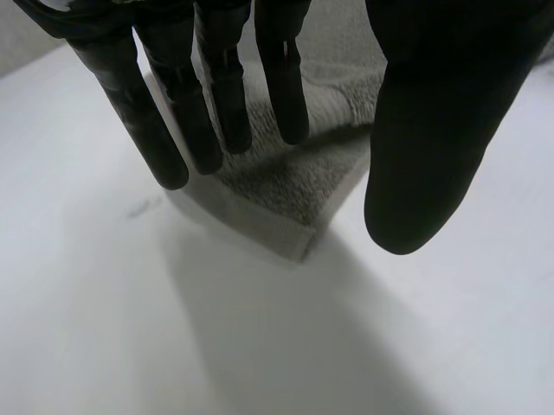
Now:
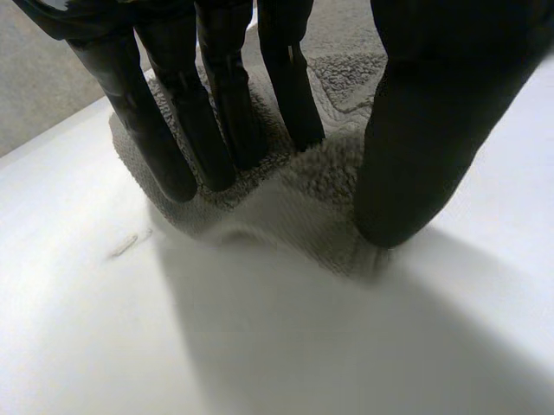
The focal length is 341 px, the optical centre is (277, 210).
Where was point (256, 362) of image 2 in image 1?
[237, 296]
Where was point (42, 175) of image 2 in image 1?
[43, 125]
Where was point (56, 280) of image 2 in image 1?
[87, 230]
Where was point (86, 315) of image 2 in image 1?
[119, 259]
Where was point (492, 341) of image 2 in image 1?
[365, 292]
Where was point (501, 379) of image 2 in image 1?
[364, 310]
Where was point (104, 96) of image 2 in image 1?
hidden
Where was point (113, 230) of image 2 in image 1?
[128, 194]
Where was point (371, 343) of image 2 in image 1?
[303, 289]
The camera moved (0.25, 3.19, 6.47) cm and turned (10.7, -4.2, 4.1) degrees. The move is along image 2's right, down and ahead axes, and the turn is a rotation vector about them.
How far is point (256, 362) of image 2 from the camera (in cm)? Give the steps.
In image 1: (237, 296)
Lens distortion: small
Without the rotation = (237, 296) rotated by (-10.7, 4.2, -4.1) degrees = (269, 369)
Disparity in x = 269 - 256 = 13 px
Pixels from centre = 269 - 277 = -8 px
Depth = (focal length · move right - pixels from centre · move ahead) / disparity = (341 · 0.25 - (-8) · 6.47) / 13 = (85.25 - (-51.76)) / 13 = 137.01 / 13 = 10.5 cm
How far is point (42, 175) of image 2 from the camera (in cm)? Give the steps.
In image 1: (43, 125)
Lens distortion: small
Without the rotation = (43, 125) rotated by (-10.7, 4.2, -4.1) degrees = (80, 207)
Disparity in x = 80 - 42 = 38 px
Pixels from centre = 80 - 277 = -197 px
Depth = (focal length · move right - pixels from centre · move ahead) / disparity = (341 · 0.25 - (-197) · 6.47) / 38 = (85.25 - (-1274.59)) / 38 = 1359.84 / 38 = 35.8 cm
